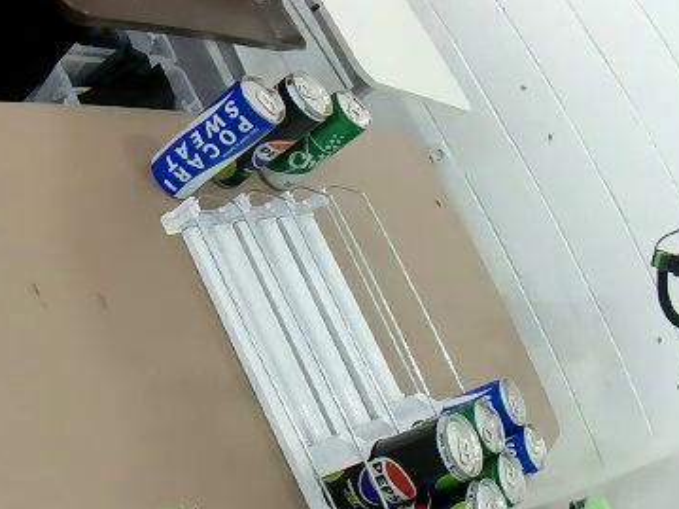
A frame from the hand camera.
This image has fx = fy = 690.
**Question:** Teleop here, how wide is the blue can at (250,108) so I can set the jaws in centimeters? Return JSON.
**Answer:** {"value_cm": 4.6}

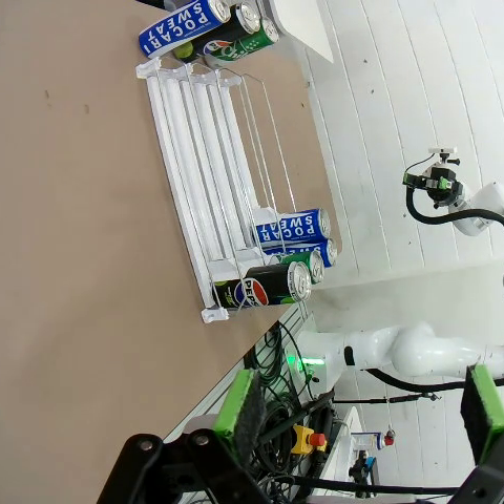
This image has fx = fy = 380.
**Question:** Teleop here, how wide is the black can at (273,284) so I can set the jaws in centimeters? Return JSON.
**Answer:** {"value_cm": 5.2}

